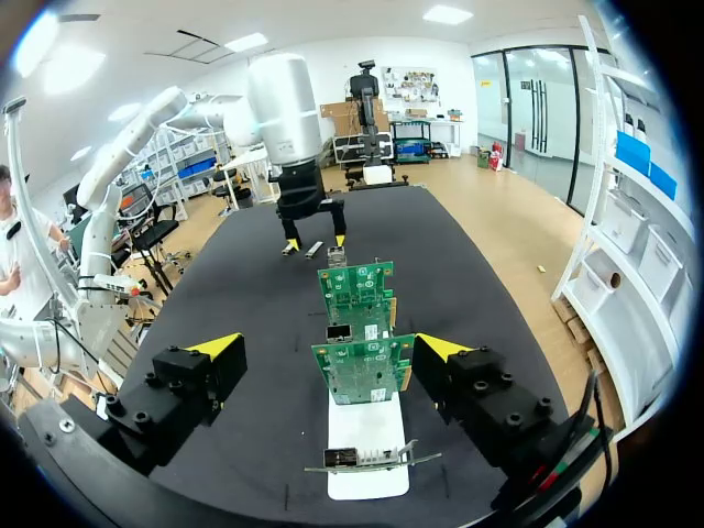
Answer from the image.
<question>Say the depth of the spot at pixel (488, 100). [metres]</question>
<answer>2.783</answer>
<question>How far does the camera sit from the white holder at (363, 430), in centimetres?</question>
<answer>19.5</answer>
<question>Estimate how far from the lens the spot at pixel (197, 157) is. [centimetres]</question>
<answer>334.8</answer>
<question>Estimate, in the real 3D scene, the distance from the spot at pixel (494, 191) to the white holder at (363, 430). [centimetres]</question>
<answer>296.0</answer>
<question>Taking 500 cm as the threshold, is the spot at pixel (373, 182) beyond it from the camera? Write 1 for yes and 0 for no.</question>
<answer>0</answer>
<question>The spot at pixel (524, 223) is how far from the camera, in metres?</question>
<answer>1.678</answer>
